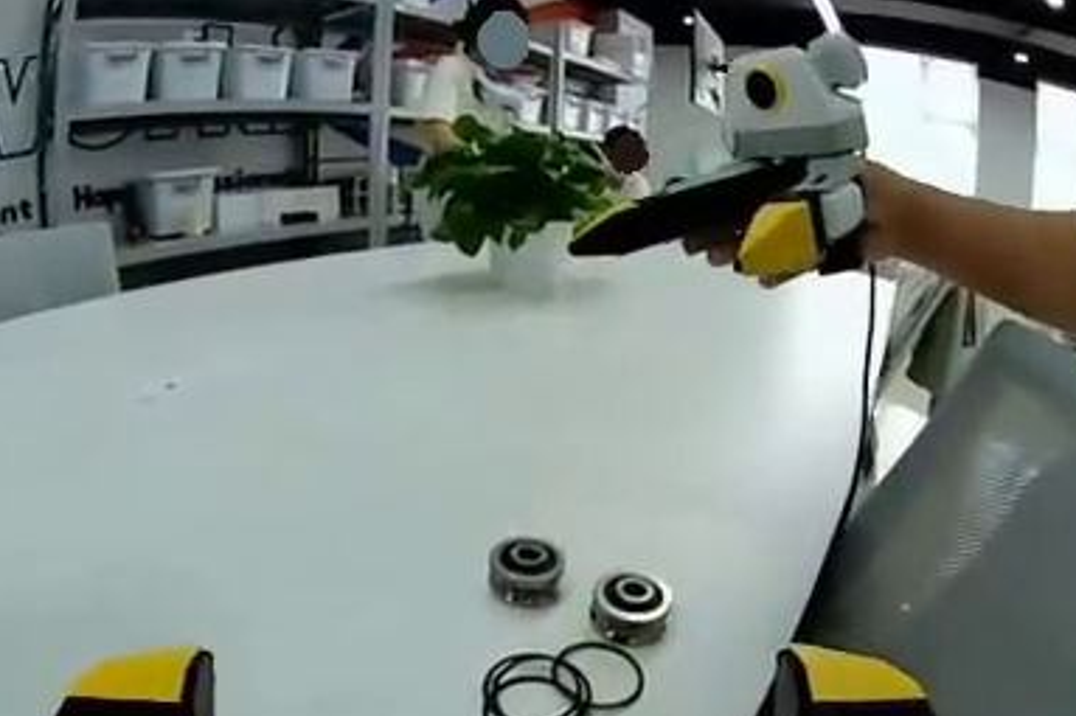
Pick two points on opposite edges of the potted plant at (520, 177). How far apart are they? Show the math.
Real size ≈ 24.8 cm
Opposite edges: (468, 254), (550, 136)
Apparent size = √((550 − 468)² + (254 − 136)²) = 144 px
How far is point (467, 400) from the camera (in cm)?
56.3
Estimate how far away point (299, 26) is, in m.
2.514
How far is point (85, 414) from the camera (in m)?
0.479
